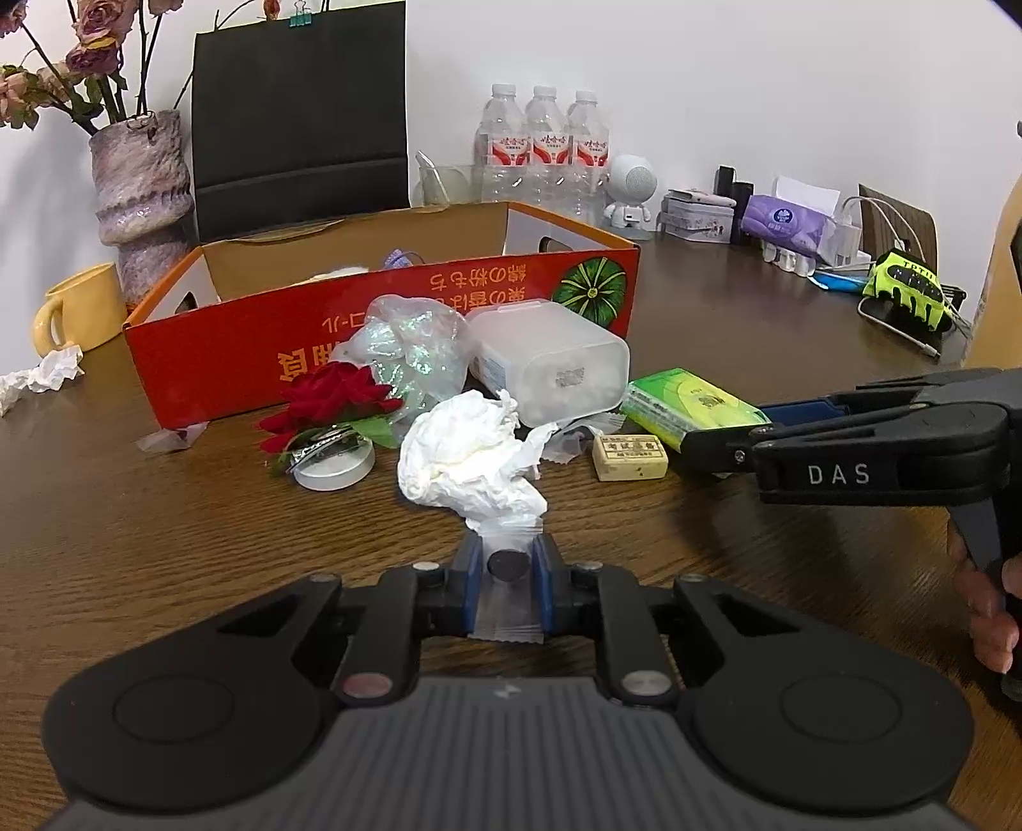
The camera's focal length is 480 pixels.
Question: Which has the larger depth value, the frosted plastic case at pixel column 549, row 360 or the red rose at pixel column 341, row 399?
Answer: The frosted plastic case.

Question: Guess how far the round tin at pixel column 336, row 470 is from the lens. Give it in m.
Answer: Roughly 0.198 m.

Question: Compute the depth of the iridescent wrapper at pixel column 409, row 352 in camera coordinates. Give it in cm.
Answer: It's 21.7 cm away.

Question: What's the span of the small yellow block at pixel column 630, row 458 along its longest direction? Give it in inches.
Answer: I'd put the small yellow block at pixel column 630, row 458 at 1.4 in.

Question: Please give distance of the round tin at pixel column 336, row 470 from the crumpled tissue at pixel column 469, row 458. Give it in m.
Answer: Estimated: 0.061 m.

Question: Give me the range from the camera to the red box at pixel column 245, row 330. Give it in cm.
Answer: Somewhere near 22.6 cm.

